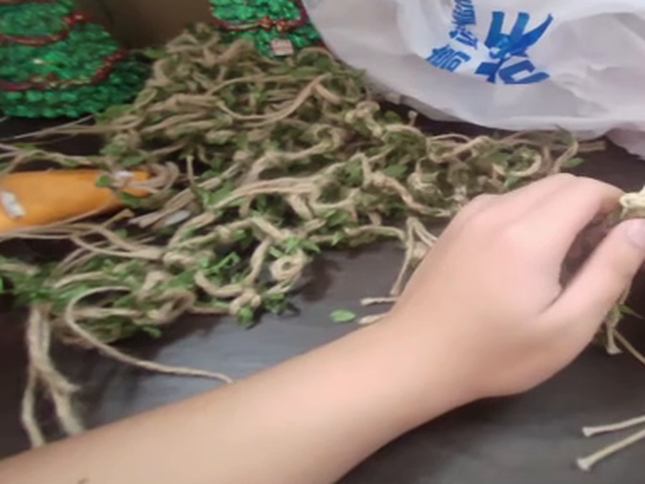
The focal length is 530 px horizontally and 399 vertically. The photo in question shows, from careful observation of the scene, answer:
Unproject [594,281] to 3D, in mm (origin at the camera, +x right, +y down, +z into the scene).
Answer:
(99, 21, 183)

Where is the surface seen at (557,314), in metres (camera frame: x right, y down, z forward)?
(0.083, 0.035, 0.183)

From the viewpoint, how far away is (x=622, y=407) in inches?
8.38

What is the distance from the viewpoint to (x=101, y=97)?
1.452ft

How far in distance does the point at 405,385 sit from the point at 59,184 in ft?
0.790

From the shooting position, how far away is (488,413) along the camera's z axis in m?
0.224

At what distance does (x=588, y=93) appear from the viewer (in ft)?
0.946

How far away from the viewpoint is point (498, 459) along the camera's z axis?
0.701 ft

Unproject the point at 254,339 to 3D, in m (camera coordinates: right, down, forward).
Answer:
(-0.027, 0.057, 0.278)

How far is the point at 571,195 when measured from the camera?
0.184 m

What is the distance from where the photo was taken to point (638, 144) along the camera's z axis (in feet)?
1.024

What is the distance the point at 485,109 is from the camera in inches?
12.82

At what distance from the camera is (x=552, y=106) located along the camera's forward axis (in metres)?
0.317
